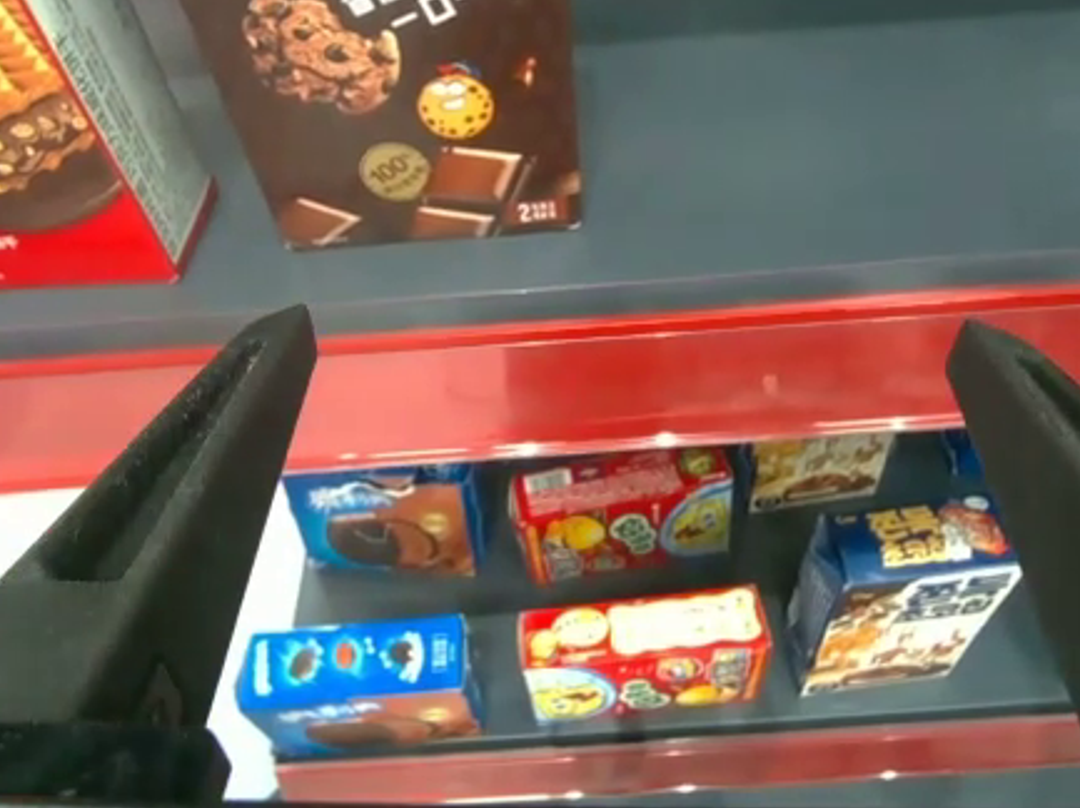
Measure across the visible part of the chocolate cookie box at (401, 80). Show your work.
Physical size: about 8.2 cm
Edges: (224, 90), (572, 71)
Size in pixels = sqrt((572 - 224)^2 + (90 - 71)^2) = 349 px
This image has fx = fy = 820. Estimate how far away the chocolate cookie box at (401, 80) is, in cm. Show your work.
Distance from the camera = focal length * physical size / size in pixels = 820 * 8.2 / 349 = 19.3 cm
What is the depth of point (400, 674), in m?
0.450
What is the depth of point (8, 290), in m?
0.221
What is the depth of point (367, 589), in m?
0.561
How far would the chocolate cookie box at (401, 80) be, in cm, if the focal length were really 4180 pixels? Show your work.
Distance from the camera = focal length * physical size / size in pixels = 4180 * 8.2 / 349 = 98.2 cm
